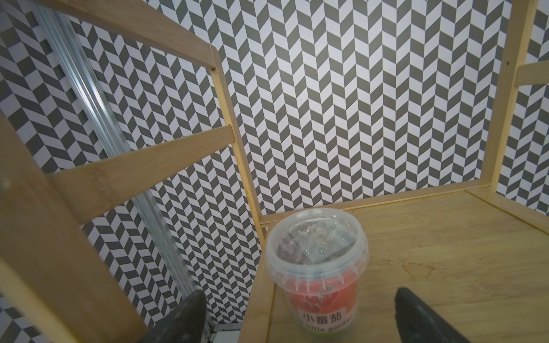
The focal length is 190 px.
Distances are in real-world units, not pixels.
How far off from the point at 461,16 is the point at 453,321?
0.47 metres

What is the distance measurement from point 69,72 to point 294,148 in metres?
0.49

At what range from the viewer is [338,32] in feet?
1.21

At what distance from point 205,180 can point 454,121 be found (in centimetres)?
59.7

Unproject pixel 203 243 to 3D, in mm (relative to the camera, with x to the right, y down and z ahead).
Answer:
(-276, 175, 598)

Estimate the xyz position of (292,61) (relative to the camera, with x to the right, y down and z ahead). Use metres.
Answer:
(0.002, -0.235, 0.393)

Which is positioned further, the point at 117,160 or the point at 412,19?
the point at 412,19

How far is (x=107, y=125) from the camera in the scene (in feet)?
1.46

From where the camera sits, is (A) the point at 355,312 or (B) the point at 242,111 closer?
(A) the point at 355,312

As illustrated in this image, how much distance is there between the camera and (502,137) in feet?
0.82

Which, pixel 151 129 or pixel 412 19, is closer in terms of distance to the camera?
pixel 412 19

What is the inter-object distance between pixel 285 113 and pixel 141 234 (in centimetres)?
48.1

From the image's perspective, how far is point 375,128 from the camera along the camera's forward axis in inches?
16.84

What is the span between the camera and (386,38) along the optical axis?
14.39 inches

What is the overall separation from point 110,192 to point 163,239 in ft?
1.88

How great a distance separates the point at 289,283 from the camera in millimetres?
116

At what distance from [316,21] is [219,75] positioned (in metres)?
0.25

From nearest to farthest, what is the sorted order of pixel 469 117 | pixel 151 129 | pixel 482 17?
pixel 482 17 → pixel 469 117 → pixel 151 129

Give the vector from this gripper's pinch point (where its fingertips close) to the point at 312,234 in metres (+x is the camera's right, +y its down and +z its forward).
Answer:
(0.016, -0.015, 0.049)

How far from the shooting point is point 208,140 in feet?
0.61

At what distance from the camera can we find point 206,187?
0.52 m

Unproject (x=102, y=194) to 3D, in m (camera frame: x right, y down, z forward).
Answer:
(-0.085, 0.004, 0.086)

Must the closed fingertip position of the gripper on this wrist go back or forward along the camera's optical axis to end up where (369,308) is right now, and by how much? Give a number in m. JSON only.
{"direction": "forward", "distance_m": 0.055}

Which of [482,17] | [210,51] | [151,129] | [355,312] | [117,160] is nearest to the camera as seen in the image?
[117,160]

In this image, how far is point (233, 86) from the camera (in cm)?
42.0

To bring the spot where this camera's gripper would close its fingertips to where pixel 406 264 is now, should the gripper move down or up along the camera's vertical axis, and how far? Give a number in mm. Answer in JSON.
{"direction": "down", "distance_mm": 20}

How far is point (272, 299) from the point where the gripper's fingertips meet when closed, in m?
0.09
